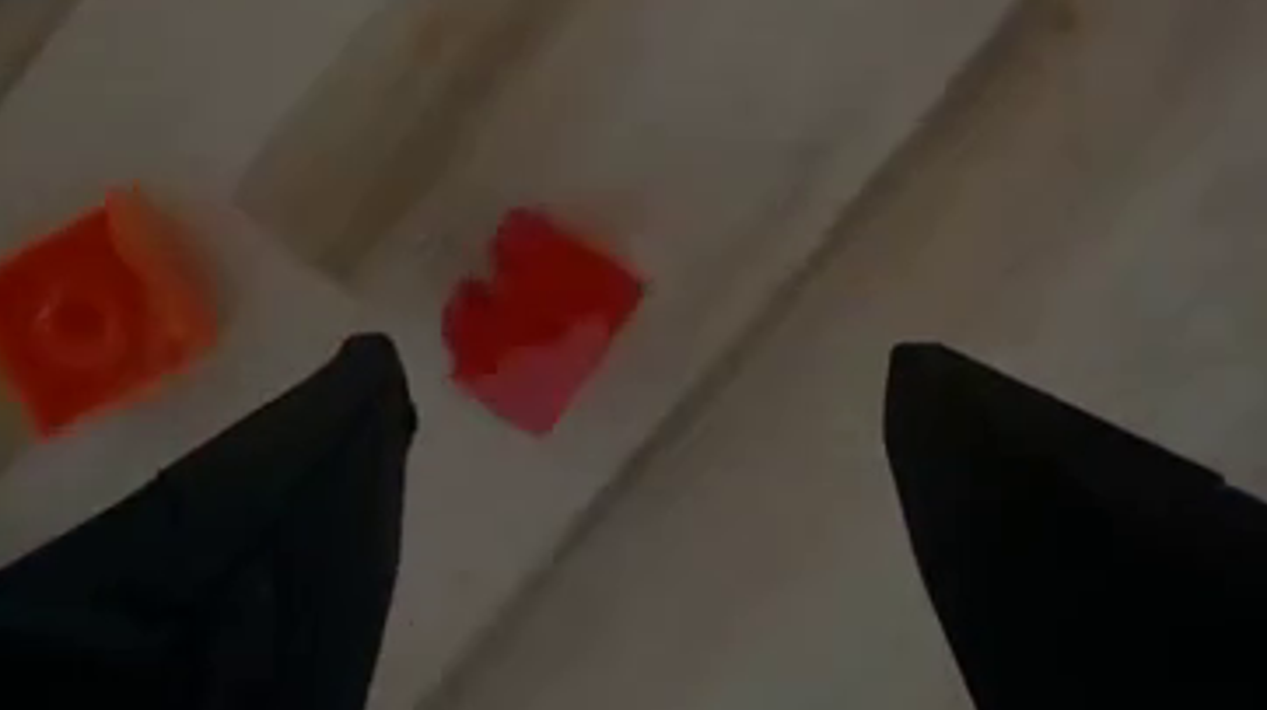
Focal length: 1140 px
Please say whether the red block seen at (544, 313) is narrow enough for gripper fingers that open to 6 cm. yes
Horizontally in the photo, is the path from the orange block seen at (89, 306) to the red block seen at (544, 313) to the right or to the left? right
